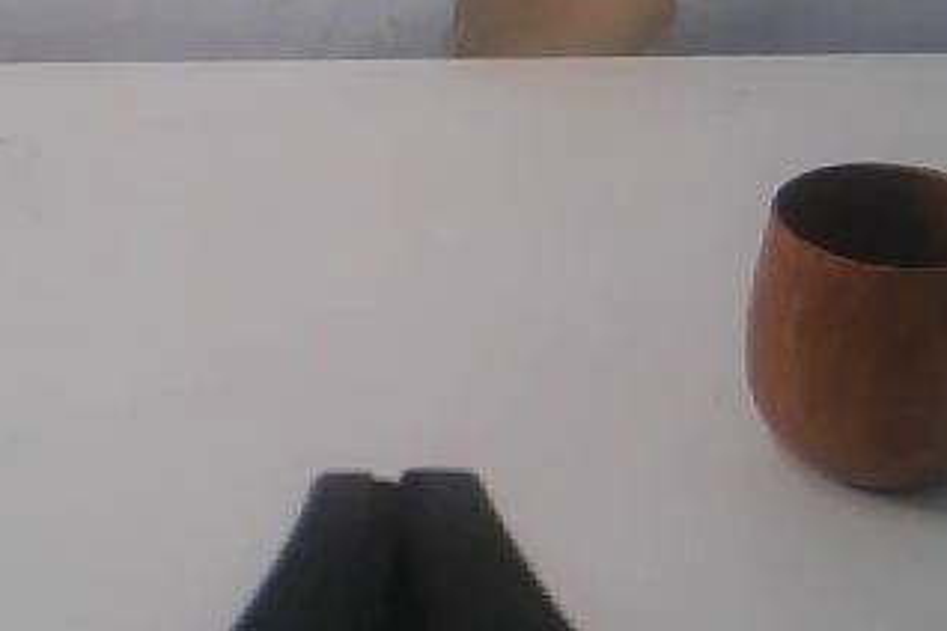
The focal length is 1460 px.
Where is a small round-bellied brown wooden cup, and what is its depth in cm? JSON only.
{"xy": [888, 290], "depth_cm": 37.7}
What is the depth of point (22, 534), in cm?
42.0
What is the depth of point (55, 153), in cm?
62.9
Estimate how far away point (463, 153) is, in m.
0.613
